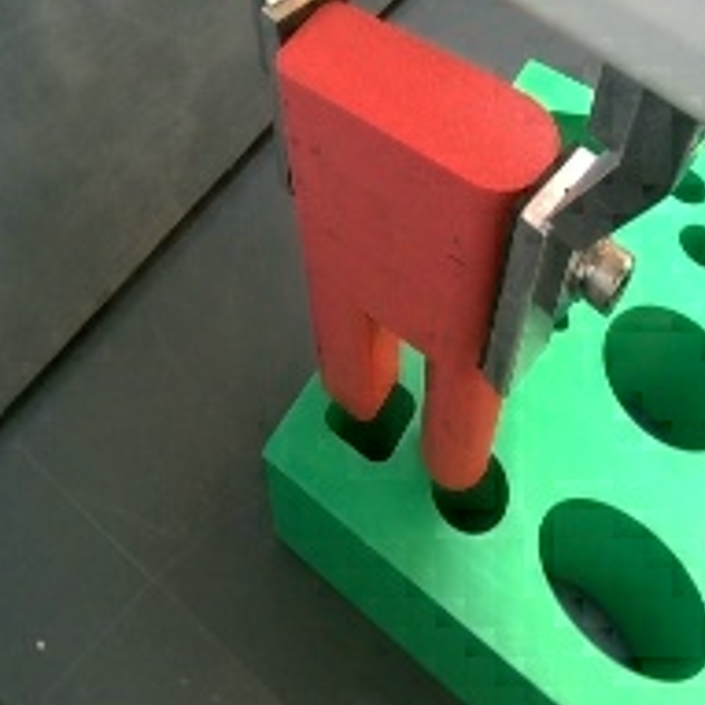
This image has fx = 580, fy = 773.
Q: The surface at (559, 105): how much farther than the surface at (441, 53) in inches? Reply in plain English.
A: by 6.7 inches
Q: For this image, is the camera closer to the surface at (326, 71) or not, when compared with the surface at (382, 378)? Write 1 for yes and 0 for no.
A: 1
Q: quick q: the surface at (677, 503) under 3 inches from the cam? Write 1 for yes and 0 for no.
A: 0
Q: need distance the surface at (326, 71) to the surface at (382, 378)
I need it in inches. Reply in plain English.
A: roughly 3.3 inches
